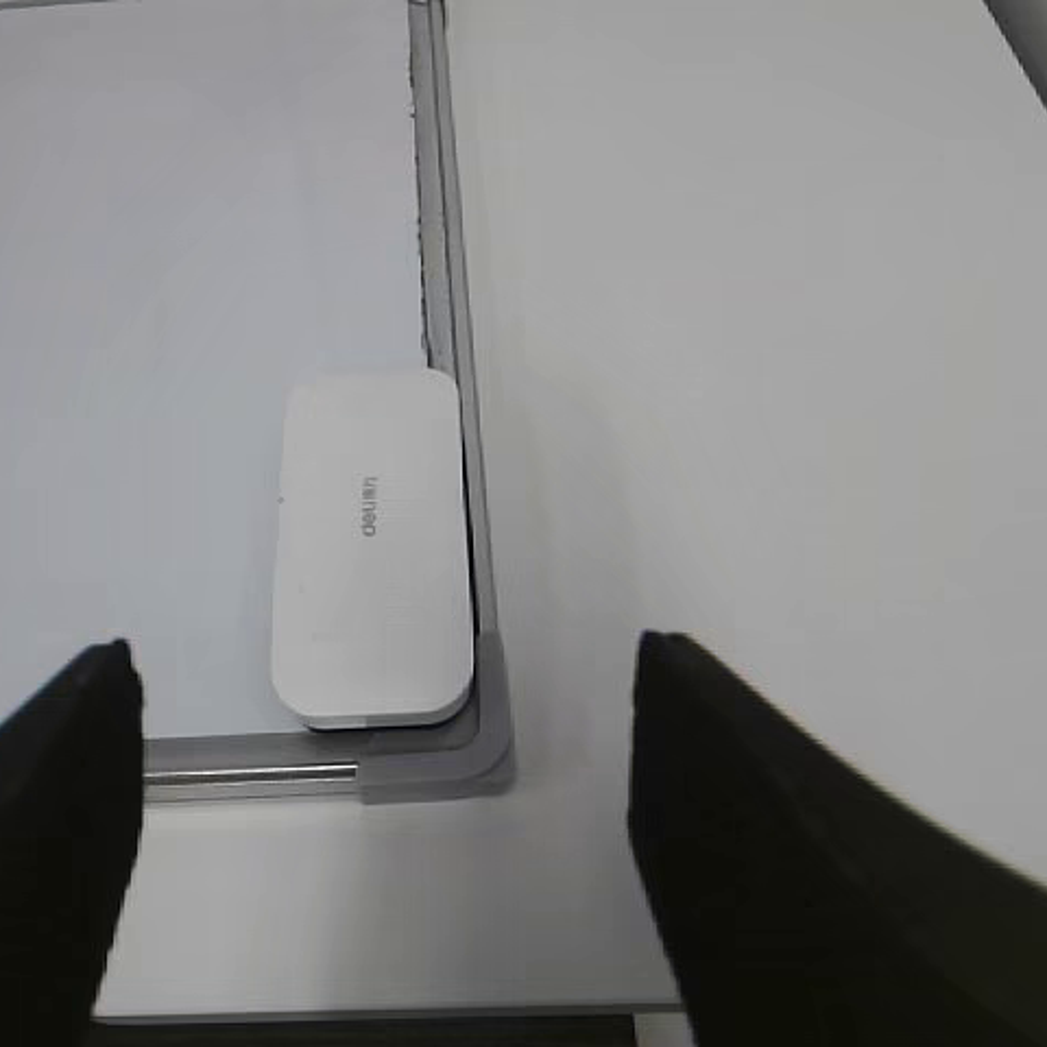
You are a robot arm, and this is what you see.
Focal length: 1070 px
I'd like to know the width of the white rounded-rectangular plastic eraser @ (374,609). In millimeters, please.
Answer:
It's about 63 mm across.
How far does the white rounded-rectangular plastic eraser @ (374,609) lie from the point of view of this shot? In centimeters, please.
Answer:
33.6 cm.
